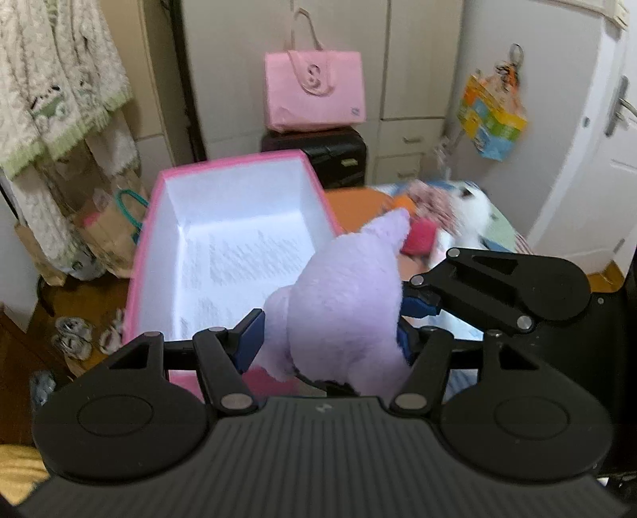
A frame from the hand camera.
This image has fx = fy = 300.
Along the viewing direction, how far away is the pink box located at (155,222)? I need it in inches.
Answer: 12 inches or so.
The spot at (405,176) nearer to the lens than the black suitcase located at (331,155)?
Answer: nope
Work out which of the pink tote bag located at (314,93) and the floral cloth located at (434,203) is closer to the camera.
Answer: That's the floral cloth.
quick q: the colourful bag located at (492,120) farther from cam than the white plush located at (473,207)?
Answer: yep
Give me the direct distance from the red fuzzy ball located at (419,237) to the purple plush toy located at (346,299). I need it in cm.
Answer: Approximately 30 centimeters.
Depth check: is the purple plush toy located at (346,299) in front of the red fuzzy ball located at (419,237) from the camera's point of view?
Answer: yep
